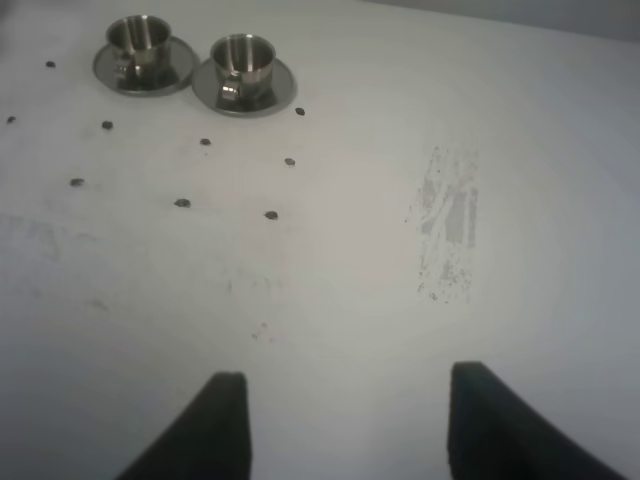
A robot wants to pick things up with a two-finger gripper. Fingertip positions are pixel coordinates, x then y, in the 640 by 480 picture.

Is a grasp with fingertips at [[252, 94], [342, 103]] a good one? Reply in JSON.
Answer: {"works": false, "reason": "finger_hits_object"}

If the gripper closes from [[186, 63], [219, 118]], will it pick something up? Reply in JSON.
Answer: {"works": false, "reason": "slips"}

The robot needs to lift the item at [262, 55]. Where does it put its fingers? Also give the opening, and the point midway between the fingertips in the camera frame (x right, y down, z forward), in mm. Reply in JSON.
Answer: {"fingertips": [[201, 79], [285, 79]], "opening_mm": 80, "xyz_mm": [-74, -154, 583]}

